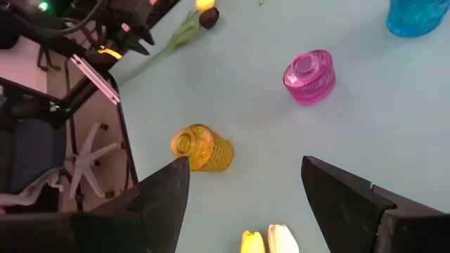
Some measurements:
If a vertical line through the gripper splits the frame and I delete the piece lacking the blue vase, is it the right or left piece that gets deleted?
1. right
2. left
2.
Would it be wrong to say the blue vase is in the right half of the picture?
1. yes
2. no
2.
